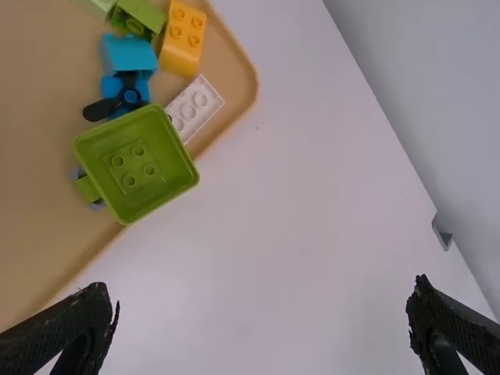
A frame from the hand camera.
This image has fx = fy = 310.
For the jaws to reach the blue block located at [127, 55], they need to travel 9.4 cm left, 6.4 cm up and 17.1 cm forward.
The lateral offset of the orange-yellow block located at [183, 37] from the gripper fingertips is 6.1 cm left.
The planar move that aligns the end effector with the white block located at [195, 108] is 5.4 cm left and 2.0 cm up.
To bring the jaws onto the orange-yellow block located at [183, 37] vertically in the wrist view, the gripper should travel 7.6 cm up.
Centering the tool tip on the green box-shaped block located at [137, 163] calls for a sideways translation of 8.9 cm left.
